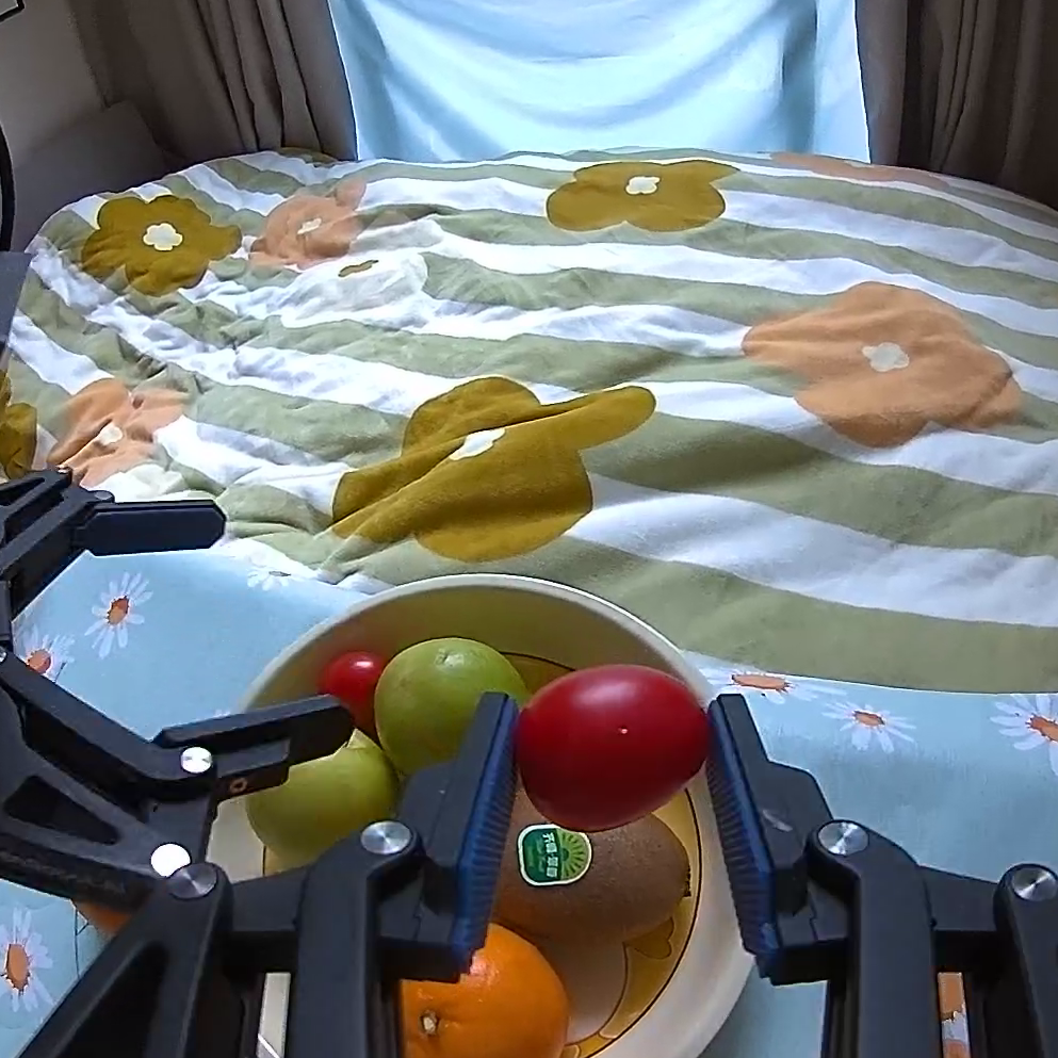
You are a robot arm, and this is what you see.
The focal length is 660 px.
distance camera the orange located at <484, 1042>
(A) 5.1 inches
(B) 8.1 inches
(A)
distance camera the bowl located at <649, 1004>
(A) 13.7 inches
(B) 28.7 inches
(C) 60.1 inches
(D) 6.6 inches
(D)
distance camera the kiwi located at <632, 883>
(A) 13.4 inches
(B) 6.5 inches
(B)
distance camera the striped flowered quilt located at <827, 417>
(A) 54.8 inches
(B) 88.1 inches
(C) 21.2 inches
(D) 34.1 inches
(C)
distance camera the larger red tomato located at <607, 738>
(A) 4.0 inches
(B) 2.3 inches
(A)
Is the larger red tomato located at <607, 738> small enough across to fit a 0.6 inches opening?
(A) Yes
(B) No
(B)
